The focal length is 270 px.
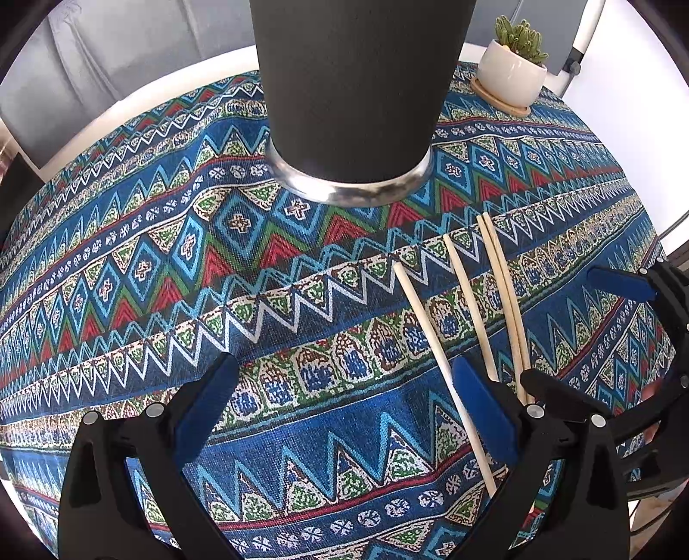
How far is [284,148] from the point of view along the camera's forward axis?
140mm

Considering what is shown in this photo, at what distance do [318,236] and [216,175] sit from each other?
0.081m

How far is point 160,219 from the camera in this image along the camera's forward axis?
14.5 cm

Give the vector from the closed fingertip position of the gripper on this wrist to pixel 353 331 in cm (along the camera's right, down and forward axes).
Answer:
(0.5, -1.1, -0.7)

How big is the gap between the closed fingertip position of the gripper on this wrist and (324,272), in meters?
0.040

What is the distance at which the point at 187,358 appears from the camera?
0.115 m

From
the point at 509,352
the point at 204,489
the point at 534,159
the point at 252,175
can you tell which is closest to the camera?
the point at 204,489

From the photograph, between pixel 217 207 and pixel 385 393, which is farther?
pixel 217 207

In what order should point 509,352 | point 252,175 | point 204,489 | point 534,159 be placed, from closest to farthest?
point 204,489, point 509,352, point 252,175, point 534,159

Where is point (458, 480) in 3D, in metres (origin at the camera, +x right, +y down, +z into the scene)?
(0.059, 0.101, 0.097)

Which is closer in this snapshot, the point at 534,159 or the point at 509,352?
the point at 509,352

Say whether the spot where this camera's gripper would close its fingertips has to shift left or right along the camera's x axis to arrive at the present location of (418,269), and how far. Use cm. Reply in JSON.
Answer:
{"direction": "right", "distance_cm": 4.0}

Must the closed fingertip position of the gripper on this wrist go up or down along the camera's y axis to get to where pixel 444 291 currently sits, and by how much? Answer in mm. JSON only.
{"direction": "up", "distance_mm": 29}

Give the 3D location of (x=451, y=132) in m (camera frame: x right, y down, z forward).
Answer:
(0.092, -0.125, 0.186)

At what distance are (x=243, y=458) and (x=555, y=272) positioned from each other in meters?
0.220

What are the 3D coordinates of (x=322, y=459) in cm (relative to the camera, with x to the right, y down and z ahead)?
(-0.9, 8.2, 10.1)

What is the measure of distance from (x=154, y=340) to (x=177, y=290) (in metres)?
0.032

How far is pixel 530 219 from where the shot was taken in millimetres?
156

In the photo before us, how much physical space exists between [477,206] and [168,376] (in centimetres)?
21.2

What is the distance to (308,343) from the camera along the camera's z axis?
0.400 ft

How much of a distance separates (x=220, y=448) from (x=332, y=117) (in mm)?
164

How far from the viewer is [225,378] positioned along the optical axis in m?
0.098

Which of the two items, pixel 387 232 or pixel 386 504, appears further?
pixel 387 232

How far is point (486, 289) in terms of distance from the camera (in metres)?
0.135

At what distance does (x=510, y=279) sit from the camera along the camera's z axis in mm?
136

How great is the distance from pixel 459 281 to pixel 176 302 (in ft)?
0.511

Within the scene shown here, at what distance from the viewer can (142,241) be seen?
138mm
